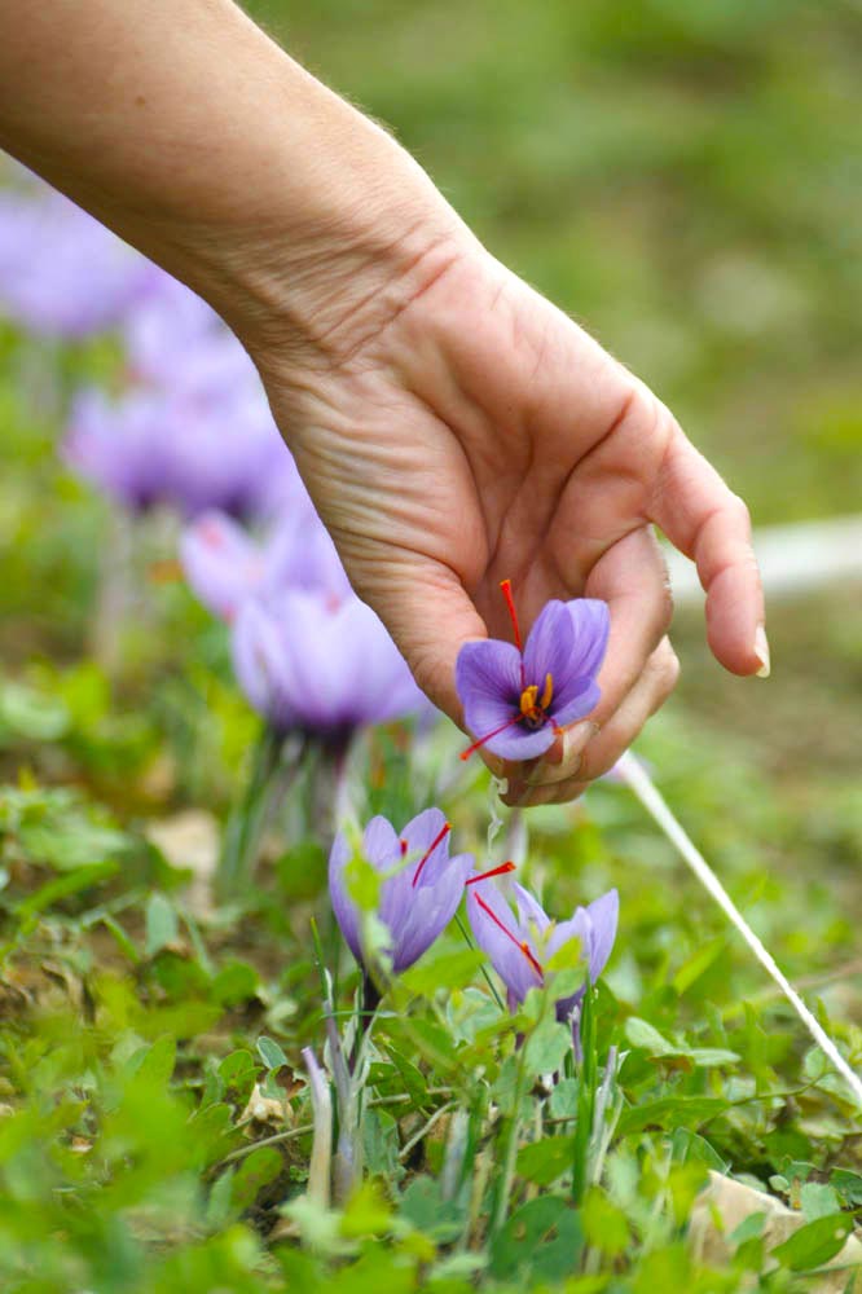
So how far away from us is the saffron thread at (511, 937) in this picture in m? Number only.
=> 0.570
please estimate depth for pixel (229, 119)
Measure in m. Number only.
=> 0.613
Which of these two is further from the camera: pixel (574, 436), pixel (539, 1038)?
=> pixel (574, 436)
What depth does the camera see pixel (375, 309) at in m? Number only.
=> 0.651
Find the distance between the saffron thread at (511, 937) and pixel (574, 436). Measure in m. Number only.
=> 0.147
